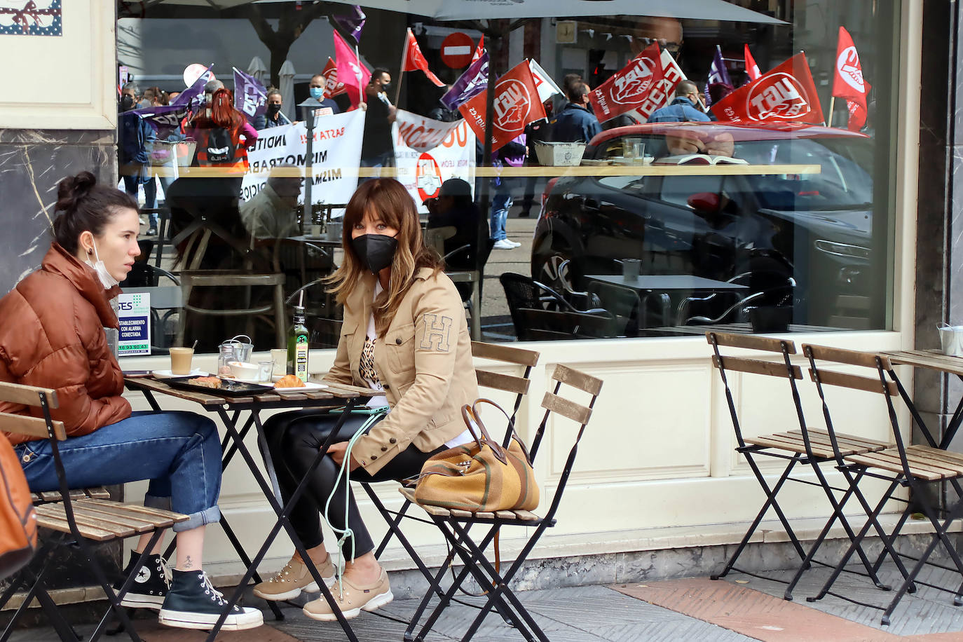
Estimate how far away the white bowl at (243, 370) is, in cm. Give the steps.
Edge pixels: (228, 367), (258, 370)
Real span: about 10.1 cm
Span in pixels = sqrt((258 - 228)^2 + (370 - 367)^2) = 30 px
Focal length: about 2170 px
Distance = focal length * real span / span in pixels = 2170 * 10.1 / 30 = 730.6 cm
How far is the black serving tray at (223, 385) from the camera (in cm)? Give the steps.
Edge pixels: (161, 379), (263, 393)
Real span: about 32.2 cm
Span in pixels = sqrt((263 - 161)^2 + (393 - 379)^2) = 103 px
Distance = focal length * real span / span in pixels = 2170 * 32.2 / 103 = 678.4 cm
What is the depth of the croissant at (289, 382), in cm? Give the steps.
Edge pixels: (274, 384), (304, 382)
Real span: about 9.9 cm
Span in pixels = sqrt((304 - 274)^2 + (384 - 382)^2) = 30 px
Distance = focal length * real span / span in pixels = 2170 * 9.9 / 30 = 716.1 cm
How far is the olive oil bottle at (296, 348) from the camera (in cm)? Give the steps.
Edge pixels: (299, 306), (297, 377)
Real span: about 25.0 cm
Span in pixels = sqrt((299 - 297)^2 + (377 - 306)^2) = 71 px
Distance = focal length * real span / span in pixels = 2170 * 25.0 / 71 = 764.1 cm
